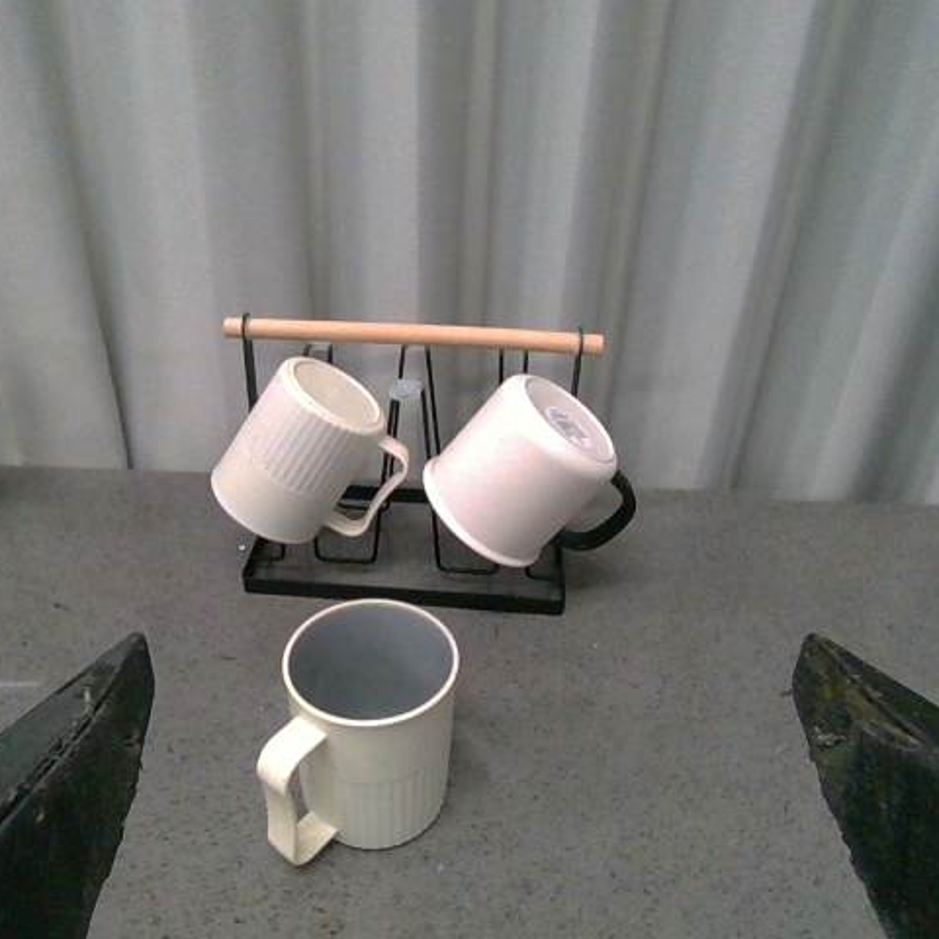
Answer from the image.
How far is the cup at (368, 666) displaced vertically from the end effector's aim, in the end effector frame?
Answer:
down 228 mm
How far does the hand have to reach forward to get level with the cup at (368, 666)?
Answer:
238 mm
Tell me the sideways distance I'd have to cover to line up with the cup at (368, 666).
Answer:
left 23 mm
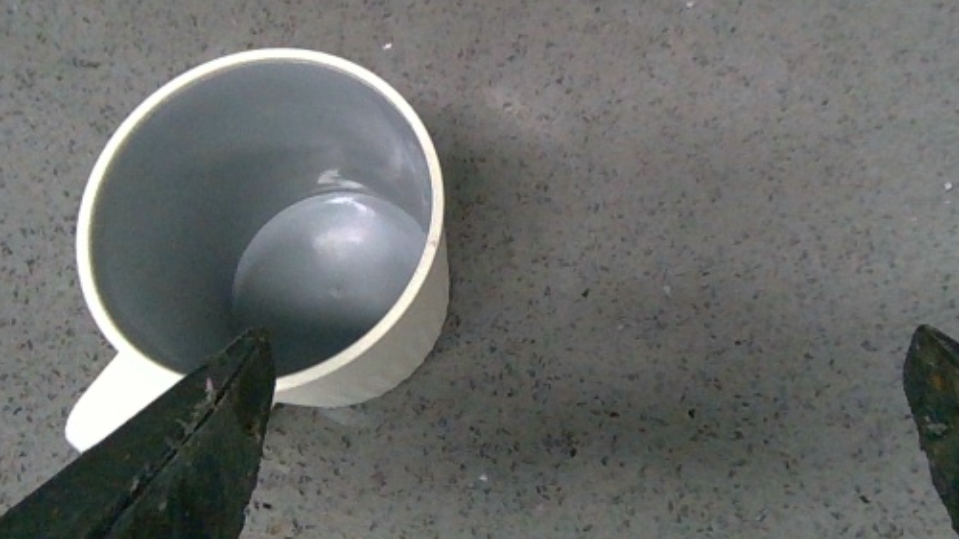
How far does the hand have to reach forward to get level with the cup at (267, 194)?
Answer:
140 mm
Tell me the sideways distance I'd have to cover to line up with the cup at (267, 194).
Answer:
left 90 mm
